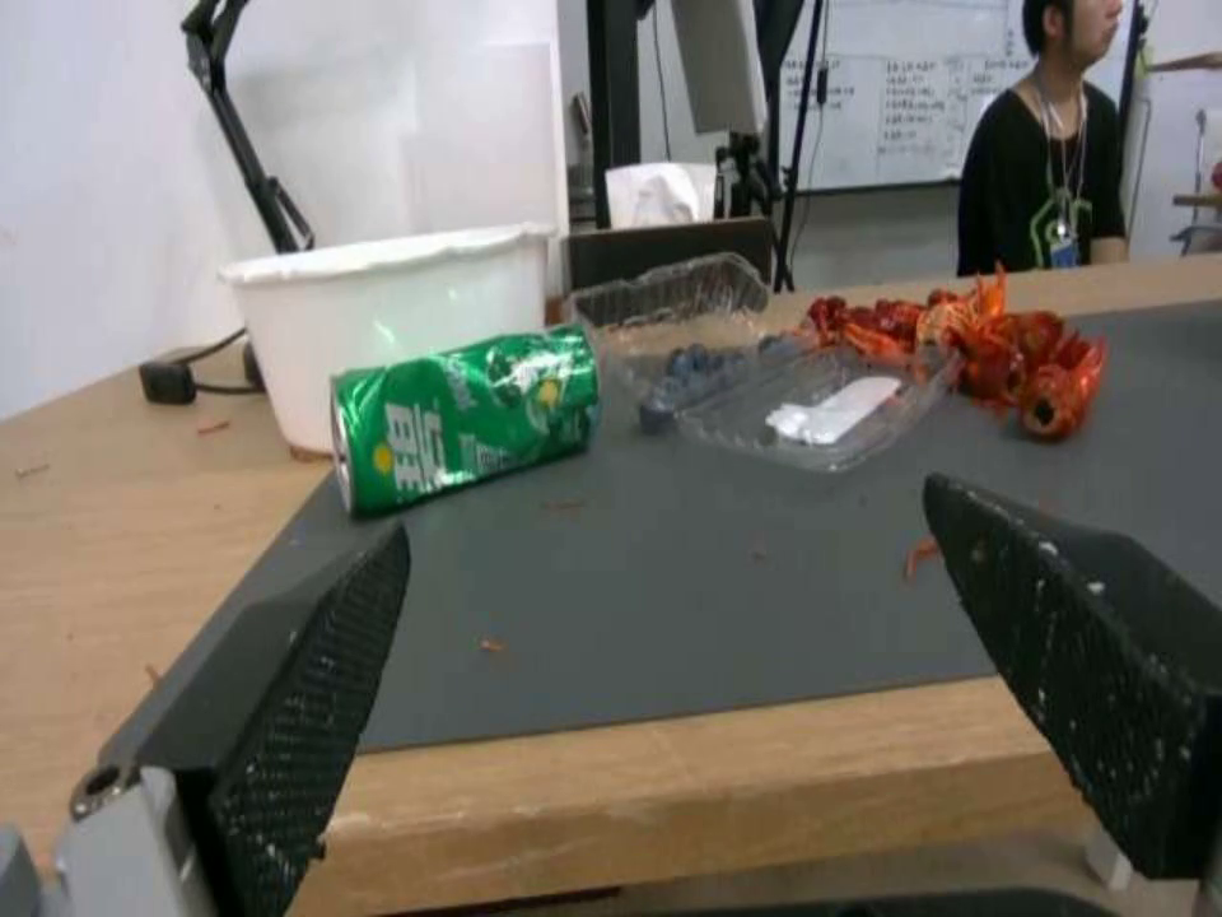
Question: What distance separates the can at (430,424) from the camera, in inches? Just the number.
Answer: 12.8

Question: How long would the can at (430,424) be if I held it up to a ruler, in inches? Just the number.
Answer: 5.7

